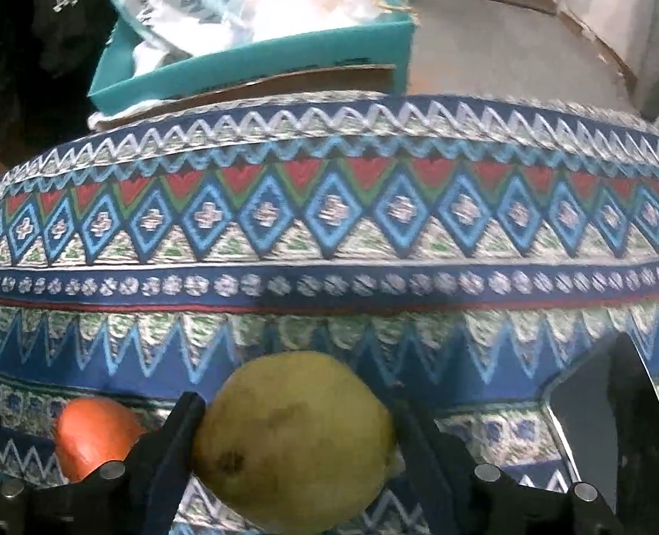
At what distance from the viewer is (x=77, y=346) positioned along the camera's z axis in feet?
0.545

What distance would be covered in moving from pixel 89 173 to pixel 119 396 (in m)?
0.150

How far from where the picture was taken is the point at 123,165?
203mm

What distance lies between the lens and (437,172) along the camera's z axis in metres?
0.192

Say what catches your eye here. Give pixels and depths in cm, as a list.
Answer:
- yellow-green pear (295, 444): 8.5 cm

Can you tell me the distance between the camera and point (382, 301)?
17.7 cm

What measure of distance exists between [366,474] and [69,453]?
0.404 ft

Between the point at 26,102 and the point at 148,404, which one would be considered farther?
the point at 26,102

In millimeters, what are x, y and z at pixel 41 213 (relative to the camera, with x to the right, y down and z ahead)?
(-200, -45, 195)

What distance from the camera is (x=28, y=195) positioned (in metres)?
0.194

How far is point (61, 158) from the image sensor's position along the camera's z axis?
20.7cm

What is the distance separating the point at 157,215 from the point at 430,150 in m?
0.162

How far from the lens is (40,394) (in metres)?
0.151

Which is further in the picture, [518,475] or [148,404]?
[148,404]

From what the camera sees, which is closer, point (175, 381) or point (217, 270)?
point (175, 381)

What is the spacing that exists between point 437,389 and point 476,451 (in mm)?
37

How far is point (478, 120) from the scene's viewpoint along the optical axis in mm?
192

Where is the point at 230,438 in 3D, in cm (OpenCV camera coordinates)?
(-2.6, 4.5, 8.6)
